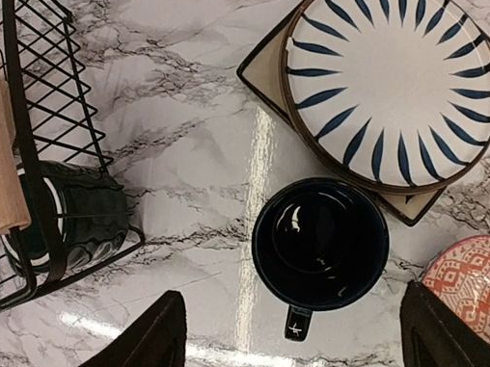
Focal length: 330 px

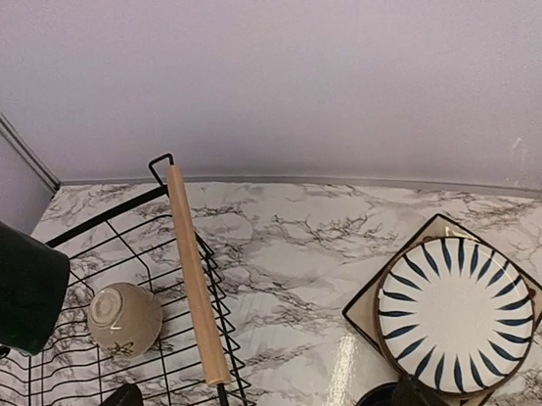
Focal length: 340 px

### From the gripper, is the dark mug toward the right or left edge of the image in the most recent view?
left

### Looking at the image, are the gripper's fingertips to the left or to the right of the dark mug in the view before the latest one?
left

